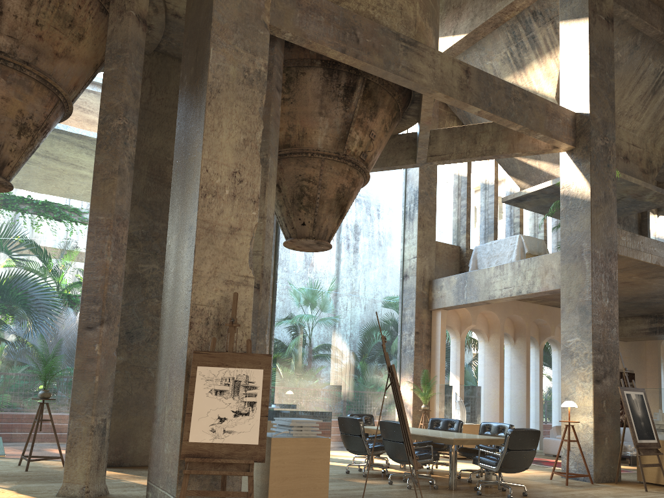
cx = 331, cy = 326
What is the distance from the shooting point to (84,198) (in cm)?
4739

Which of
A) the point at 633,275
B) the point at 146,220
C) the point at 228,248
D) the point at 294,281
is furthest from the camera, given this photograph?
the point at 294,281

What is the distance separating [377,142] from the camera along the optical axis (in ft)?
30.5

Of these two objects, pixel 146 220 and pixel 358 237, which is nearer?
pixel 146 220

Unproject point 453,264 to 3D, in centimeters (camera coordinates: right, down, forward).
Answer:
(304, -155, 1425)

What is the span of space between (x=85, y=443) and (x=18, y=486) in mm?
1234

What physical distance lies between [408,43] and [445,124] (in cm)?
668

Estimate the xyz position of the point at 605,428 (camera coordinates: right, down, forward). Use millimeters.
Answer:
(4478, 1671, 9314)

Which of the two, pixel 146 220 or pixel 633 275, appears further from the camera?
pixel 633 275

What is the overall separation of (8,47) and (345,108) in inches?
175

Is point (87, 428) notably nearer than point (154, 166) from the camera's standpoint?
Yes

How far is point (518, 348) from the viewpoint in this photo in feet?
49.1

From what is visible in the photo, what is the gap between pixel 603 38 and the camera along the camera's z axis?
10.2m

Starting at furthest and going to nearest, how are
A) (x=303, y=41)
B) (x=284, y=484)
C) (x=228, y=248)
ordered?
1. (x=303, y=41)
2. (x=284, y=484)
3. (x=228, y=248)

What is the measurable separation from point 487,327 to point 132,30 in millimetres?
10719

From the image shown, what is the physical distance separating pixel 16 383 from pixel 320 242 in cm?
3014

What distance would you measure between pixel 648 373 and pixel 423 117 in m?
13.2

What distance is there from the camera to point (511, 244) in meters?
12.4

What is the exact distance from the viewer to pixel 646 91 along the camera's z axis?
1320 cm

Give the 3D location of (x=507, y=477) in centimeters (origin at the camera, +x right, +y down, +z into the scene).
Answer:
(286, 247, 928)

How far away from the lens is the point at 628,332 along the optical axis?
16486 millimetres

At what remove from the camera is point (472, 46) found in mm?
13168

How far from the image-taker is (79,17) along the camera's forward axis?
699 cm
